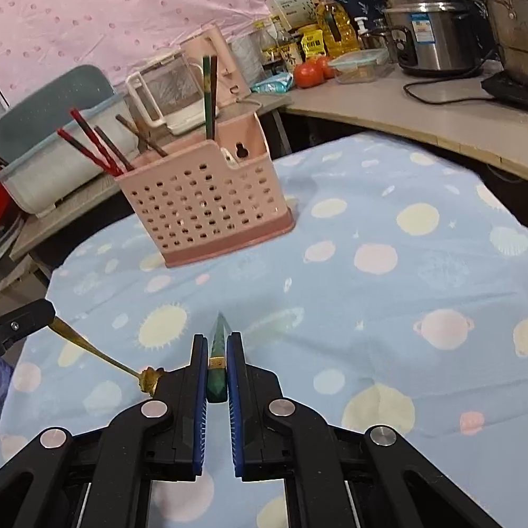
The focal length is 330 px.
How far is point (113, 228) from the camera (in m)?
0.673
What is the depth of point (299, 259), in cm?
36.0
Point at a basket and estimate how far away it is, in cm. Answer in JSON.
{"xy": [202, 206], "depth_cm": 39.4}
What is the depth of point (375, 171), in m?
0.430
